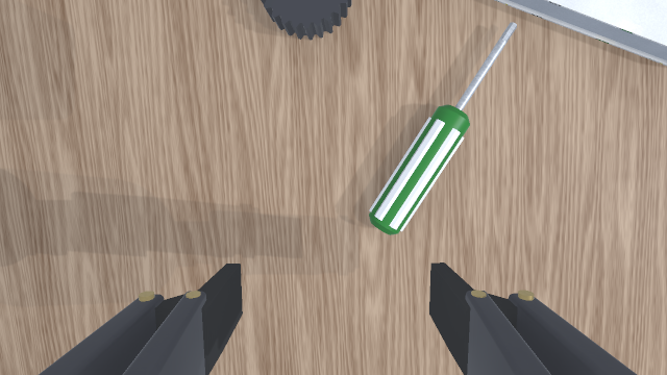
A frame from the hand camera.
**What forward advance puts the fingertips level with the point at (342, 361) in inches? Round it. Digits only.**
2

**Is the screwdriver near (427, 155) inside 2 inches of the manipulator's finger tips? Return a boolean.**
False

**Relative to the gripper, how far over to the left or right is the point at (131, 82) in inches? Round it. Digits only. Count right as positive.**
-5

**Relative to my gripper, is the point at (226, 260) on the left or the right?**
left

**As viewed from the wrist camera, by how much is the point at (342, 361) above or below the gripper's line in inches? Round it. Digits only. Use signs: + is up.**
-3

